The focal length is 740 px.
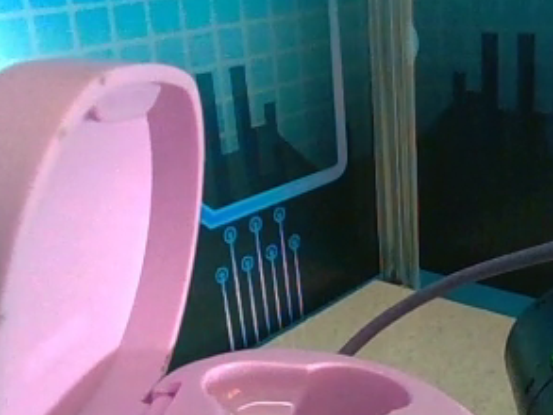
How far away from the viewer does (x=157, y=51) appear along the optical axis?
67.8 cm

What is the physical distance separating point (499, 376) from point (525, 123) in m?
0.285

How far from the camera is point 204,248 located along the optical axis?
754 mm

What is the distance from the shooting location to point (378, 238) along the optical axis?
3.133ft

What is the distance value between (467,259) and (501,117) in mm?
189

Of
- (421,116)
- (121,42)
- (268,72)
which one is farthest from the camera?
(421,116)

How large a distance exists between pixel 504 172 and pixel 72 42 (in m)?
0.496

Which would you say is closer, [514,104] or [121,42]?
[121,42]

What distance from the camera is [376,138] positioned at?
91.5 centimetres

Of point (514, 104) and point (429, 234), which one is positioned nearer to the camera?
point (514, 104)

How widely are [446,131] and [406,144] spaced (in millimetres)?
53

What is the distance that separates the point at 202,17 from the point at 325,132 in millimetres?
215

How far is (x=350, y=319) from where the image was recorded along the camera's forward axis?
83.4cm

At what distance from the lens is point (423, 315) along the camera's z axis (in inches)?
32.52

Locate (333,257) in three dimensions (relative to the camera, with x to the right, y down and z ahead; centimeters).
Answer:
(7.0, 6.1, 90.0)

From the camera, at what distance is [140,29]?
661 millimetres

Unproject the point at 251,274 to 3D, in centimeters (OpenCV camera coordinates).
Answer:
(-2.6, 7.4, 80.7)

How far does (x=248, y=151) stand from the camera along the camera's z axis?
0.775 meters

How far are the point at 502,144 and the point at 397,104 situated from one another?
5.38 inches

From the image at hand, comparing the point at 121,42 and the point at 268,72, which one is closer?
the point at 121,42

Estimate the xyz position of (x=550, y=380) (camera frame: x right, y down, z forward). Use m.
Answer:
(0.085, 0.053, 0.223)

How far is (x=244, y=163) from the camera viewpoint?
0.773 metres

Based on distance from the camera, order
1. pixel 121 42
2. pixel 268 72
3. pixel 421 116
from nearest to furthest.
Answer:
pixel 121 42
pixel 268 72
pixel 421 116
